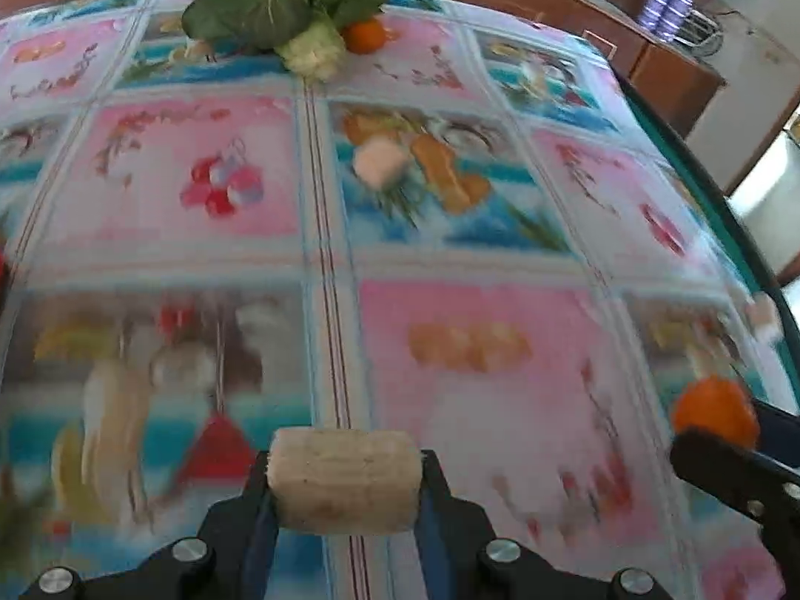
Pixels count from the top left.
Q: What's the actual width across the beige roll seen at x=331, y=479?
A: 1.3 in
